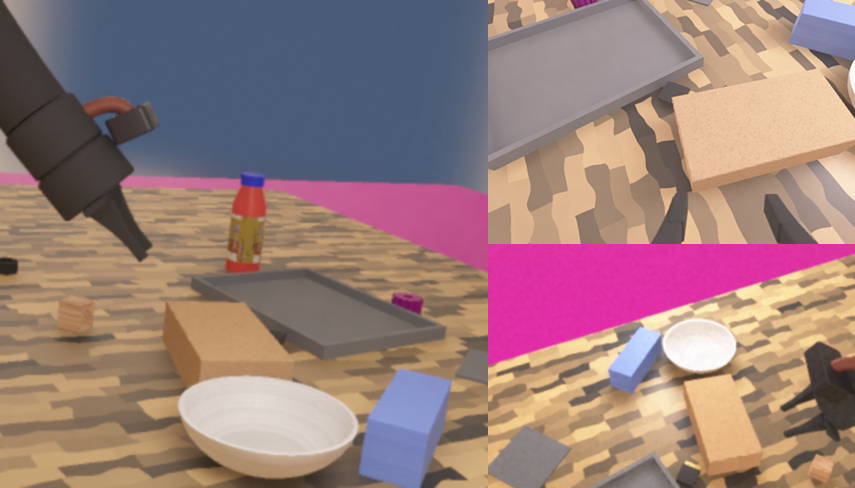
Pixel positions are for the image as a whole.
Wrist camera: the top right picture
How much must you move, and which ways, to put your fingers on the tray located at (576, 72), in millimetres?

left by 160 / up by 58 / forward by 162

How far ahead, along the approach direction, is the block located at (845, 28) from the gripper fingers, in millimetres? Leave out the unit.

174

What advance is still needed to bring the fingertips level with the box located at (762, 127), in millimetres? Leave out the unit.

79

